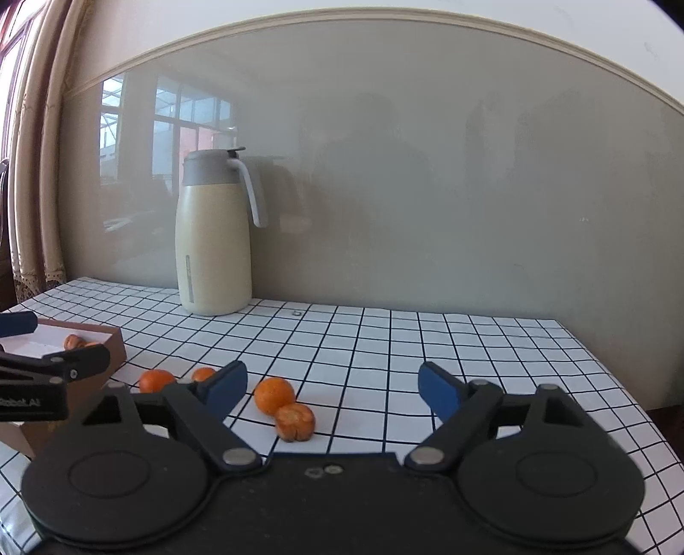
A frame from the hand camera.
Between the mandarin near 274,395 and the spot at 340,85, which is at greater depth?
spot at 340,85
Depth reading at the wrinkled orange fruit near 295,421 in cm? Leave out the unit.
26
If I'm looking through this camera, how far away is the spot at 200,439 in cm? Leave out the unit.
6
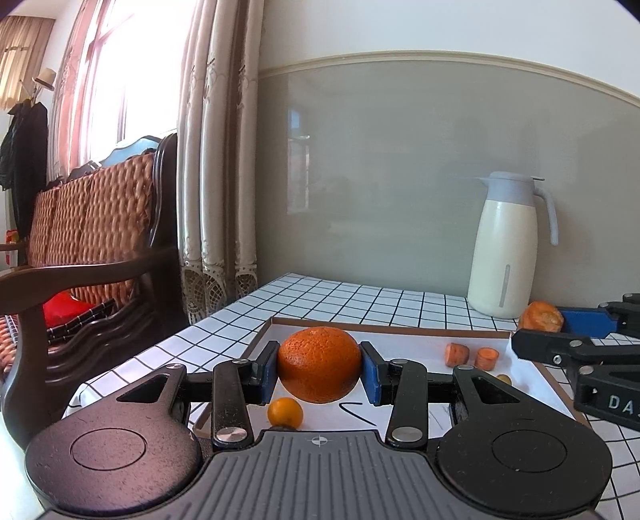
Between the counter near 360,298 and the small round orange fruit near 285,412, which is at greater depth?
counter
Depth reading at the cream jug near 507,248 in cm? Leave out the unit.
46
If I'm looking through this camera, how far away is the spot at 205,182 in cm? Leave out the unit.
64
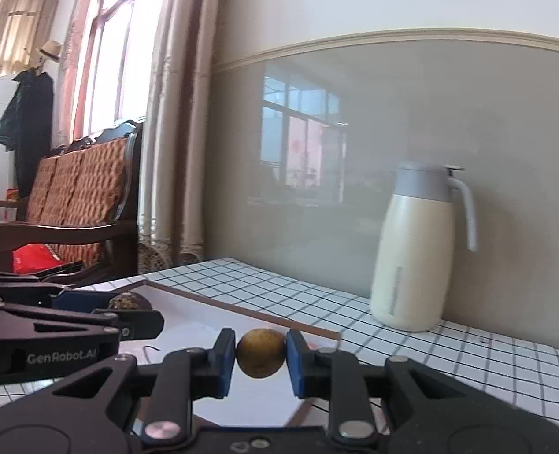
Between the smaller yellow-brown fruit near 261,352 and the spot at 332,1, which is at greater depth?
spot at 332,1
Depth reading at the spot at 111,31 in cm? Leave out the unit.
169
If I'm looking through this camera, how far away is the spot at 231,222 in cm? Leave out the unit.
89
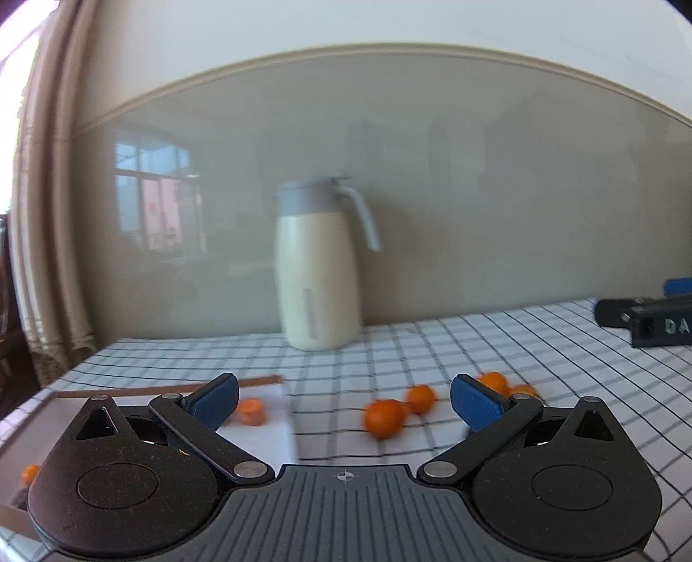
Between the spot at 263,199 and the cream thermos jug near 318,268, which is at greater depth?
spot at 263,199
Depth reading at the shallow brown-edged white tray near 268,432 in cm? Leave out the unit.
31
If I'm looking through this camera, how far away is the spot at 104,278 in cm? Leave out the unit.
62
